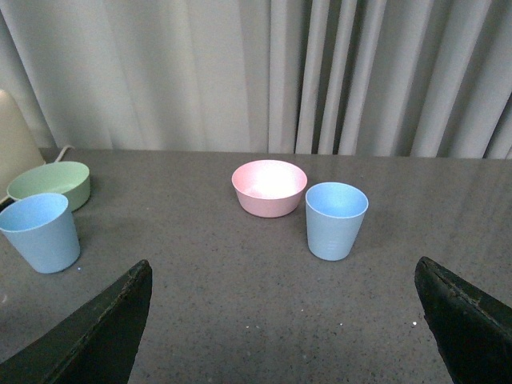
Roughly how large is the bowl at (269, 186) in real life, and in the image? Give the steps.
Actual span ~ 11.0 cm
Opposite edges: (235, 188), (303, 188)
Apparent span = 303 - 235 = 68 px
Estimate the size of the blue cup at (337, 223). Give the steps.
Actual span ~ 10.2 cm
Opposite edges: (337, 182), (337, 260)
Apparent span = 260 - 182 = 78 px
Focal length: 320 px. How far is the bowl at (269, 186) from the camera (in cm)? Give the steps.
Depth = focal length * actual span / apparent span = 320 * 11.0 / 68 = 51.8 cm
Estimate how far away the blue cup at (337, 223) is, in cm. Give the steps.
Depth = focal length * actual span / apparent span = 320 * 10.2 / 78 = 41.8 cm
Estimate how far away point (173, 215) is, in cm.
50.6
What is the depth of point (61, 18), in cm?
58.6
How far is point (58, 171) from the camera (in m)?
0.572
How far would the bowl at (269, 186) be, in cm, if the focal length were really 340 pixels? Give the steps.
Depth = focal length * actual span / apparent span = 340 * 11.0 / 68 = 55.0 cm
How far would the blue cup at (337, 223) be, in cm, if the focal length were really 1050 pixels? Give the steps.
Depth = focal length * actual span / apparent span = 1050 * 10.2 / 78 = 137.3 cm
